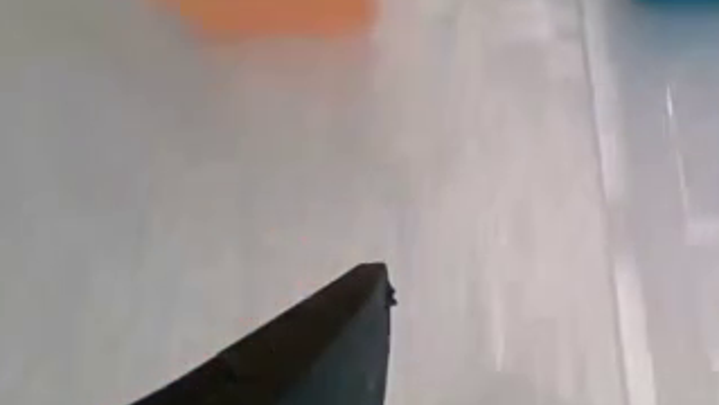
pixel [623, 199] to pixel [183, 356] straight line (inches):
9.9
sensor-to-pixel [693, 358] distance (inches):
14.1
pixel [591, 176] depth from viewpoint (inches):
15.5
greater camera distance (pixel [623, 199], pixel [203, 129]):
pixel [203, 129]
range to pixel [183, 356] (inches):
16.3
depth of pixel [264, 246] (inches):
16.6
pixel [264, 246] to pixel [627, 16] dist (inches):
9.8
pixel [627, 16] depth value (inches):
16.3
